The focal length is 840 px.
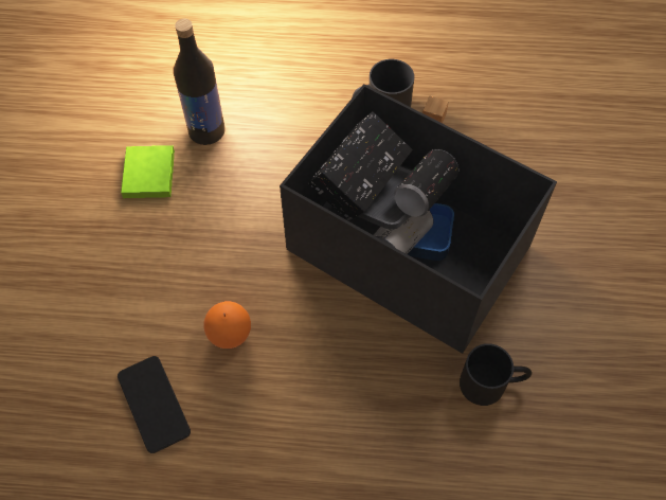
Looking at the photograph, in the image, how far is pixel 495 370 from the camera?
145.6 cm

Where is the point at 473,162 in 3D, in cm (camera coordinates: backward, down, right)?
(-147.2, -15.4, 24.8)

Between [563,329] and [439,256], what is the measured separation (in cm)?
25.6

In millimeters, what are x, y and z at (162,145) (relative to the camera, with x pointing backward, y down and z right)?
(-1671, -209, -342)

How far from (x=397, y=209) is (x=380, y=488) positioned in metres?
0.470

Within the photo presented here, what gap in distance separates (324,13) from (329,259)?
0.664 metres

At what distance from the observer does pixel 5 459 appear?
4.549ft

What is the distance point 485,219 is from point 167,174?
2.043 ft

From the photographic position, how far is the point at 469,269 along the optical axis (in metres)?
1.553

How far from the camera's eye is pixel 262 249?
157.8 cm

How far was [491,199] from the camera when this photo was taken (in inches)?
60.10

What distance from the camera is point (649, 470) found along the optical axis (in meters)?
1.376

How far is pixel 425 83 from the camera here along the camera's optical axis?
1.772 meters

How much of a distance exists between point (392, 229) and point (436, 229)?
0.672 feet

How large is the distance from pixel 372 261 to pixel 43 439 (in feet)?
2.060

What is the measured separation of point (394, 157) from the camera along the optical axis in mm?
1434

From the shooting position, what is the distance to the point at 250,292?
1.534m

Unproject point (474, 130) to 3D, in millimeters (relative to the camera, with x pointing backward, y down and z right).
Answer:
(-1711, -244, 290)
